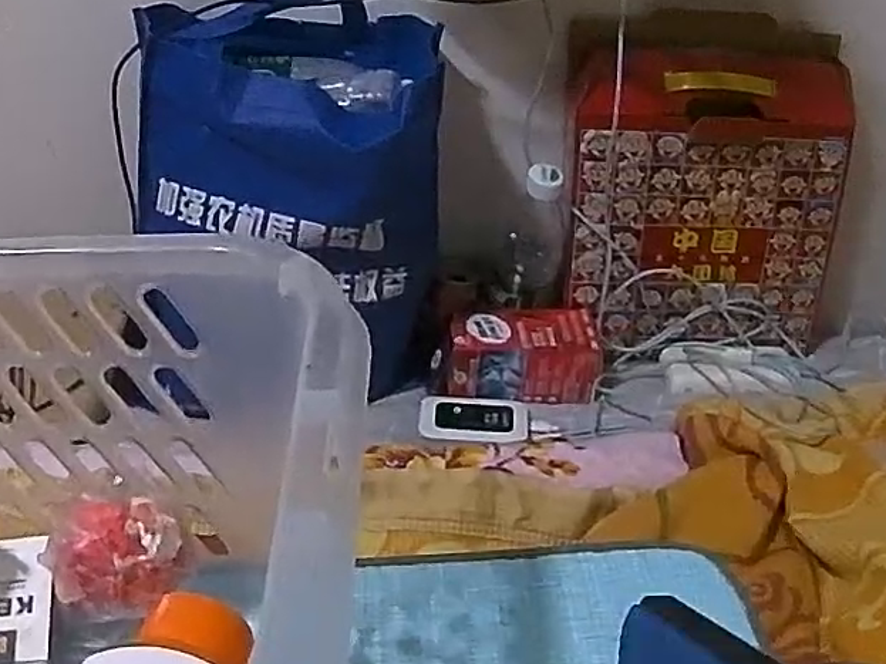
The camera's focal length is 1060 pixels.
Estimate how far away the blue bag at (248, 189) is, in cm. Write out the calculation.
Actual size ≈ 24.7 cm
Endpoints: (138, 189), (437, 189)
Size in the image = 437 - 138 = 299 px
Depth = focal length · actual size / size in the image = 1060 · 24.7 / 299 = 87.6 cm
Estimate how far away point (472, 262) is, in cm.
101.1
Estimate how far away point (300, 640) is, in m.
0.185
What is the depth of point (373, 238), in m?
0.836
